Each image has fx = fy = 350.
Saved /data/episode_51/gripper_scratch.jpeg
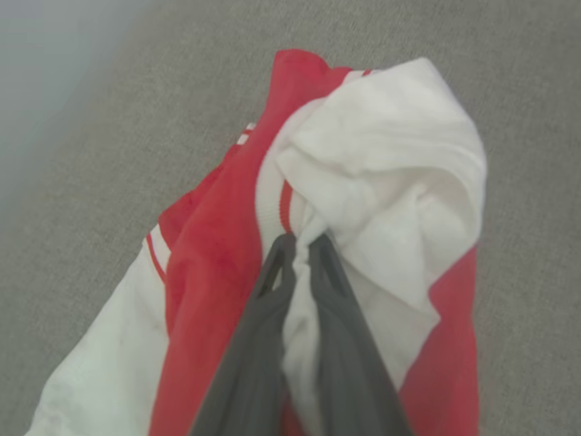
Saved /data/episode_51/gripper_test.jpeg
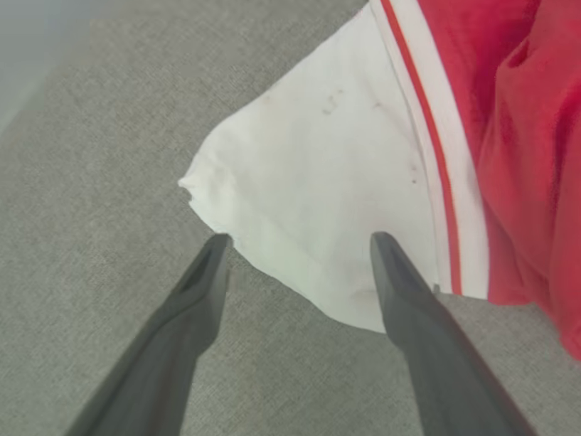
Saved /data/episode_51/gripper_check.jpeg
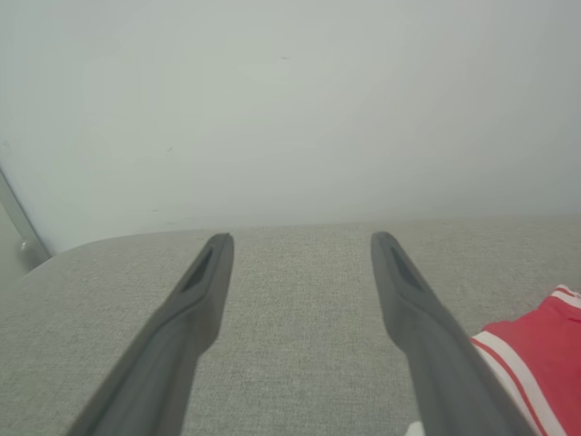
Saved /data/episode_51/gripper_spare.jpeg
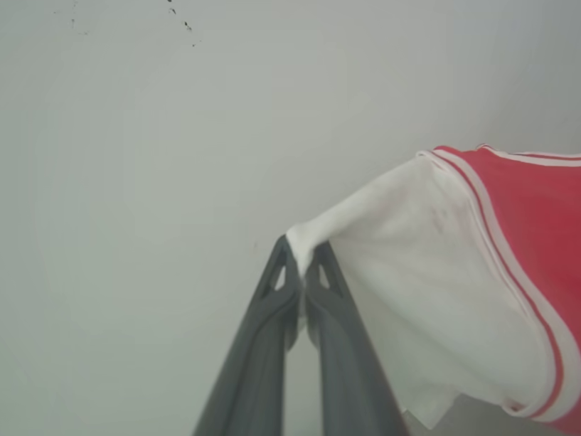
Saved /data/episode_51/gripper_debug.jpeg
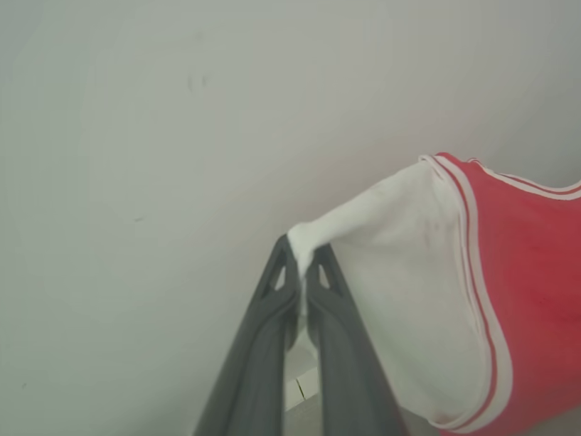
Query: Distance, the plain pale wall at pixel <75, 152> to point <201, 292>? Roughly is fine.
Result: approx. 19 cm
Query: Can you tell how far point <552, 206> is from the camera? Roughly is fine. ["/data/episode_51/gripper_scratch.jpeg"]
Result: approx. 19 cm
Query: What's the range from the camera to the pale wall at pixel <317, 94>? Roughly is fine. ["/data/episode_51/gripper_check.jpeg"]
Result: approx. 50 cm
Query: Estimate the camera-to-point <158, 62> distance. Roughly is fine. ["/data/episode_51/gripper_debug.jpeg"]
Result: approx. 29 cm
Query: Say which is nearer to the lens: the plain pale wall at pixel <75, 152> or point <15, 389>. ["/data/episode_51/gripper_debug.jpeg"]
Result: the plain pale wall at pixel <75, 152>
